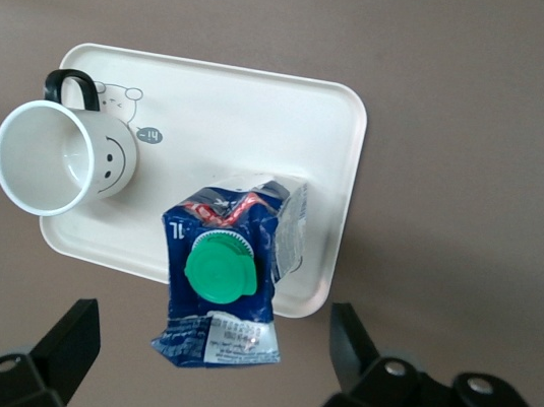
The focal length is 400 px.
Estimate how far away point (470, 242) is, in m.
0.343
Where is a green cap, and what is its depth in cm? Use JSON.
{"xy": [220, 268], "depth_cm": 18.1}
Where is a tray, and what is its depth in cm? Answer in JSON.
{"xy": [208, 122], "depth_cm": 38.1}
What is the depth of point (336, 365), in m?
0.138
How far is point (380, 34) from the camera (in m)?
0.345
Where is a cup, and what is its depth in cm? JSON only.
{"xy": [62, 157], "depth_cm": 40.3}
